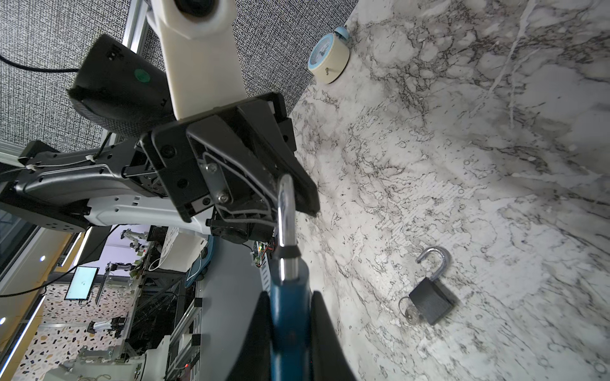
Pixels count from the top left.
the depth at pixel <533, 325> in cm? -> 16.6 cm
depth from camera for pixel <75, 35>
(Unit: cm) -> 45.4 cm
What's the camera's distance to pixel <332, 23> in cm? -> 57.7 cm
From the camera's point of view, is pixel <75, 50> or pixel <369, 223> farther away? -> Pixel <75, 50>
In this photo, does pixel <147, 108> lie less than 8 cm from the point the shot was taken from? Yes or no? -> No
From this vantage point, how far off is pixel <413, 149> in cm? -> 28.6 cm
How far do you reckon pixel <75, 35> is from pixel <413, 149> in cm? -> 69.8 cm
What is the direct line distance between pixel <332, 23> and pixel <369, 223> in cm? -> 53.2 cm
